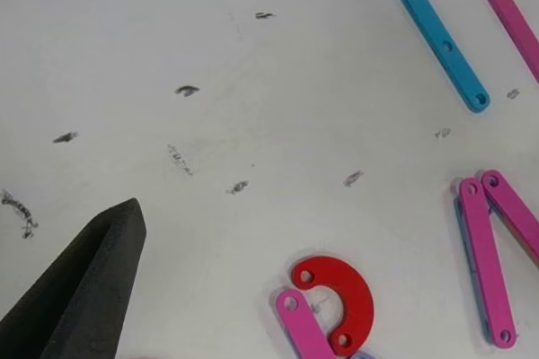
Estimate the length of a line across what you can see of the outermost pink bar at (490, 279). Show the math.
True size ≈ 12.9 cm
Endpoints: (468, 179), (505, 347)
Size in the image = sqrt((505 - 468)^2 + (347 - 179)^2) = 172 px
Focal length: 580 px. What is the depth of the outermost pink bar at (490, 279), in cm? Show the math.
Distance from the camera = focal length * true size / size in the image = 580 * 12.9 / 172 = 43.5 cm
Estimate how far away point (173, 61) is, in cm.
40.3
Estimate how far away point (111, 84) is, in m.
0.386
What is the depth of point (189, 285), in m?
0.374
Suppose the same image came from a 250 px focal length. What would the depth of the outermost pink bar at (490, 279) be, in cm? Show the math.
Distance from the camera = focal length * true size / size in the image = 250 * 12.9 / 172 = 18.8 cm
